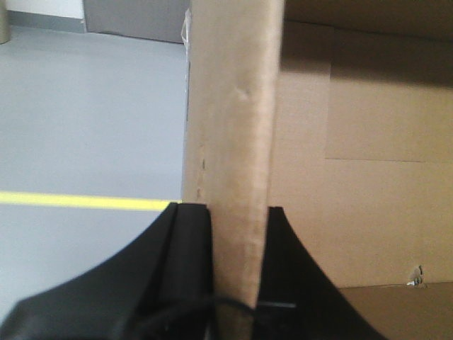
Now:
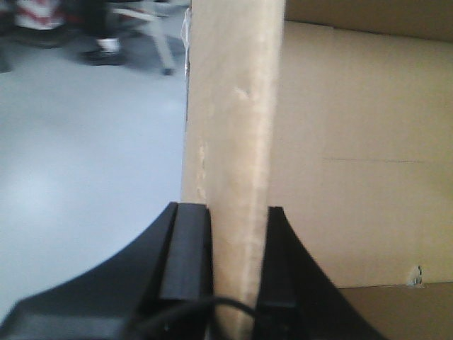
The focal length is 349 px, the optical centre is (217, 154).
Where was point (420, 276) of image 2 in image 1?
[420, 276]
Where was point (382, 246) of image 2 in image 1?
[384, 246]
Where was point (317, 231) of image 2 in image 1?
[318, 231]
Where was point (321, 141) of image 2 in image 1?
[322, 141]
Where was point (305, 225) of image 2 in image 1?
[306, 225]
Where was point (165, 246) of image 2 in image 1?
on the gripper
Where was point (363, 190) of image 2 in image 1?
[365, 190]
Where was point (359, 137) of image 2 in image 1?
[361, 136]
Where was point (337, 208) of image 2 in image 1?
[338, 208]
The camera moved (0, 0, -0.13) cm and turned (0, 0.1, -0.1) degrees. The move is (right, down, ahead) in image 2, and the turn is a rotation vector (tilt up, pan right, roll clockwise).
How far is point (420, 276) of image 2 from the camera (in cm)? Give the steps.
Match in image 1: (420, 276)
Lens distortion: small
Without the rotation = (420, 276) rotated by (0, -0.1, 0.1) degrees = (419, 276)
Parallax in x = 419 - 420 = -1 px, too small to triangulate
Depth ≈ 37.0 cm
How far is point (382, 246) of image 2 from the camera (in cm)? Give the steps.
Match in image 1: (384, 246)
Lens distortion: small
Without the rotation = (384, 246) rotated by (0, -0.1, 0.1) degrees = (383, 246)
Parallax in x = 383 - 382 = 1 px, too small to triangulate
Depth ≈ 36.1 cm
